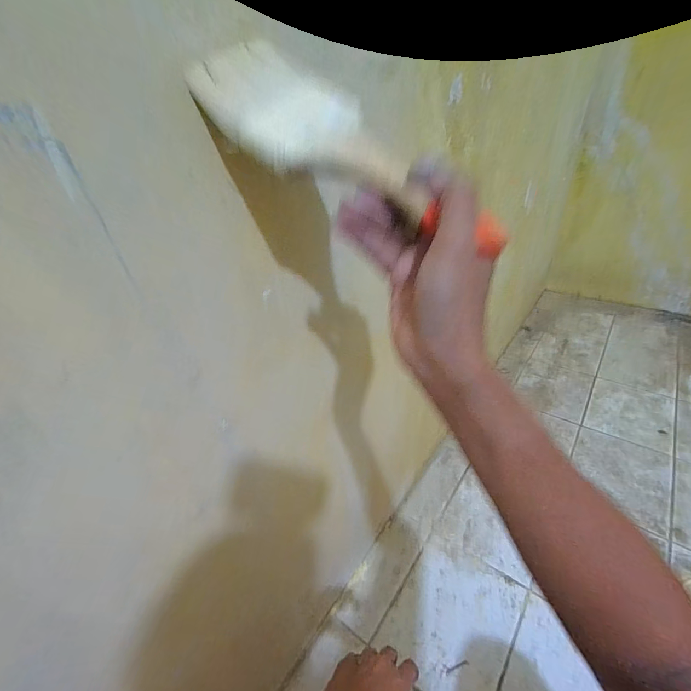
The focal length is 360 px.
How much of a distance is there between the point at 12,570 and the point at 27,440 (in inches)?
3.31

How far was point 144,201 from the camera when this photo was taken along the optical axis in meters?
0.21

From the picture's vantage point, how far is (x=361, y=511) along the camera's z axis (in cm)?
65.7

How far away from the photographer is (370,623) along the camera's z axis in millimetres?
646

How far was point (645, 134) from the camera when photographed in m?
1.22

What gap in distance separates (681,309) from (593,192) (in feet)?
1.78

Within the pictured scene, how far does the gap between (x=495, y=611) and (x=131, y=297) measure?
2.528 ft

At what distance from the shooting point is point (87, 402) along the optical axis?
222 millimetres

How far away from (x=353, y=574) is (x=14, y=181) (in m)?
0.78

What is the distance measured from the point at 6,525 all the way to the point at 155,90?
0.860 feet

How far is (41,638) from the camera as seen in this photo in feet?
0.77

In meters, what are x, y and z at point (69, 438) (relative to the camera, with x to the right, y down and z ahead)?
(-0.169, 0.057, 0.220)

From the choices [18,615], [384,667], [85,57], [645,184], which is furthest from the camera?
[645,184]

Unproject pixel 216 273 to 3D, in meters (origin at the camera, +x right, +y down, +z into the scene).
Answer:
(-0.097, -0.054, 0.270)

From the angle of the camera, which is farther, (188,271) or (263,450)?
(263,450)

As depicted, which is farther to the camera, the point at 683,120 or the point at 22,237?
the point at 683,120

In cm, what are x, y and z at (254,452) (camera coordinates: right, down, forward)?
(-9.2, 10.9, 36.5)

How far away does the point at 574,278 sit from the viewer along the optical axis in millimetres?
1472

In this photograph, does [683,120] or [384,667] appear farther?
[683,120]

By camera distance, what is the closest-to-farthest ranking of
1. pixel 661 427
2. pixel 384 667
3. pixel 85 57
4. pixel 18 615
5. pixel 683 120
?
1. pixel 85 57
2. pixel 18 615
3. pixel 384 667
4. pixel 661 427
5. pixel 683 120

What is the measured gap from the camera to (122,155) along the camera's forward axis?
0.651ft

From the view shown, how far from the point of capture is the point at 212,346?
28.5 centimetres

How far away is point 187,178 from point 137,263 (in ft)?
0.21
